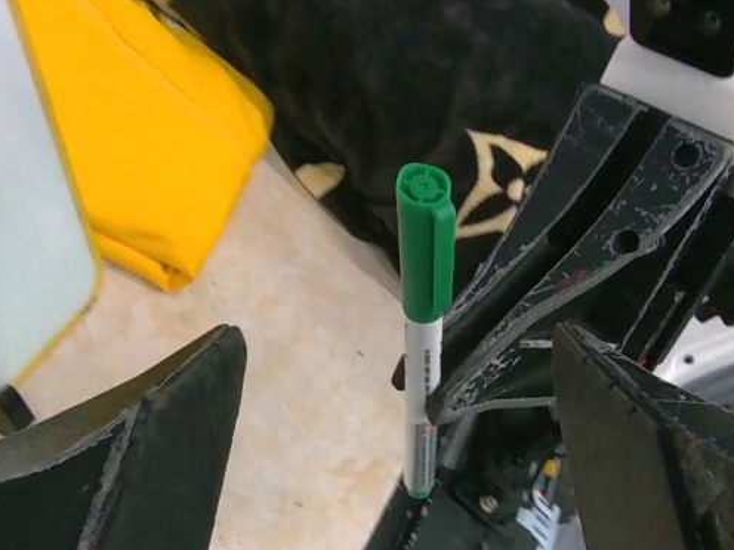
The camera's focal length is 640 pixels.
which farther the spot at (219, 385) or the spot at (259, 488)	The spot at (259, 488)
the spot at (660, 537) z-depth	9 cm
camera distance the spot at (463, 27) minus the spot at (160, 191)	8 cm
